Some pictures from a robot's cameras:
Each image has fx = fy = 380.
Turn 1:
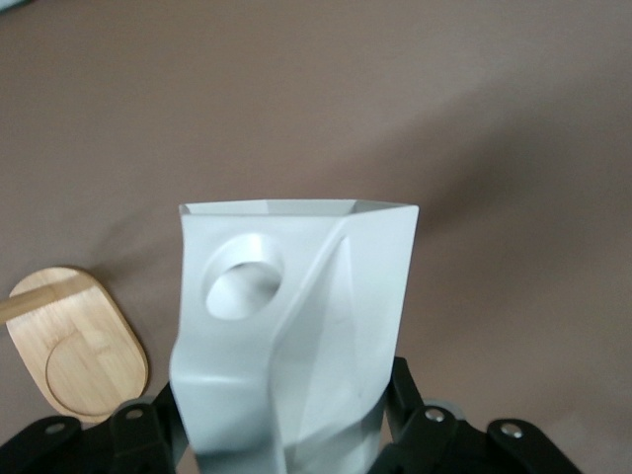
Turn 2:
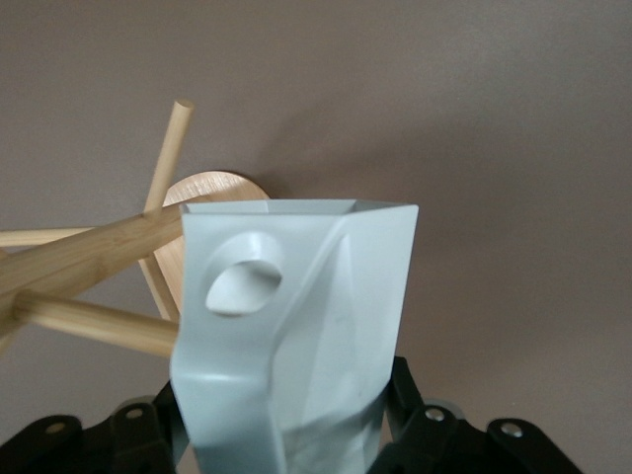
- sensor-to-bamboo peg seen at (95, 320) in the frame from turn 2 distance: 10.7 centimeters
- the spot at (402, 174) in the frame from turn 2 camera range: 36.6 centimeters
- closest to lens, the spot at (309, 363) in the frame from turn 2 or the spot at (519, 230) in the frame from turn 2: the spot at (309, 363) in the frame from turn 2
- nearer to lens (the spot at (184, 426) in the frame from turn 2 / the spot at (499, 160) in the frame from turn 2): the spot at (184, 426) in the frame from turn 2
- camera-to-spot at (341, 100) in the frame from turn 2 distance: 35.1 centimeters
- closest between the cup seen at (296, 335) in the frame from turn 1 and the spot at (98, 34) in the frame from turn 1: the cup seen at (296, 335) in the frame from turn 1
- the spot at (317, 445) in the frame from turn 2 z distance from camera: 11.8 centimeters
